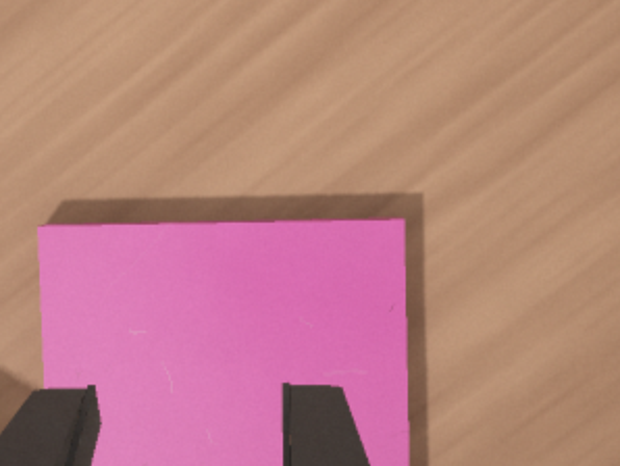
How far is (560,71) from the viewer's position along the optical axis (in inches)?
6.30

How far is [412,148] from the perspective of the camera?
16.3 centimetres

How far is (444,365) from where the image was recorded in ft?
0.56

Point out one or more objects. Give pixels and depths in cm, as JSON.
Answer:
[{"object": "tile", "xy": [215, 377], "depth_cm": 16.8}]

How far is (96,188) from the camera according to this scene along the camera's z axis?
16.8 centimetres

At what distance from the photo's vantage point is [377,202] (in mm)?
165

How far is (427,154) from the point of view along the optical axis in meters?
0.16

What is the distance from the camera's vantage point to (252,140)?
0.17 m

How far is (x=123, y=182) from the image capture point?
0.549ft
